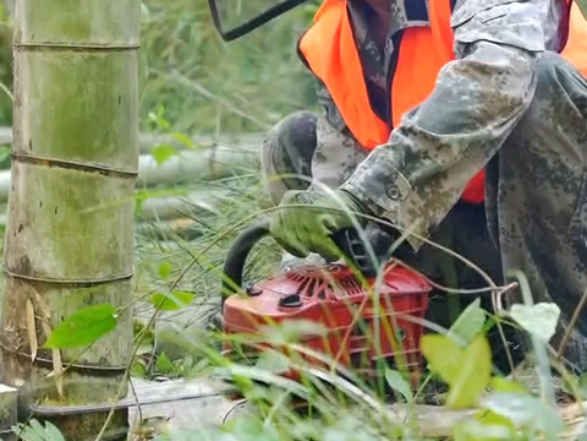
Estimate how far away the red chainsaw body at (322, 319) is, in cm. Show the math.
Edges: (220, 315), (428, 306)
Real size ≈ 35.5 cm
Apparent size = √((428 − 220)² + (315 − 306)²) = 208 px
Focal length ≈ 1360 px
Distance from the camera = focal length × real size ÷ apparent size = 1360 × 35.5 ÷ 208 = 232.1 cm
